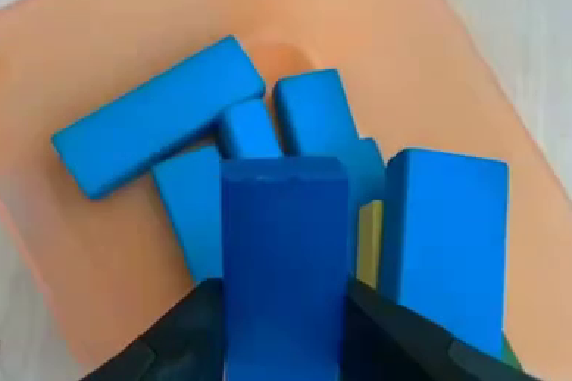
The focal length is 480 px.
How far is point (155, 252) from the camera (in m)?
0.175
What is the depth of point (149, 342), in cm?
7.4
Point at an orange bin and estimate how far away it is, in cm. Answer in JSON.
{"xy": [59, 52], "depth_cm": 18.2}
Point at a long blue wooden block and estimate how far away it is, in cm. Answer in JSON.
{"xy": [246, 124], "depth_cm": 16.1}
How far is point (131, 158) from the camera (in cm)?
16.0
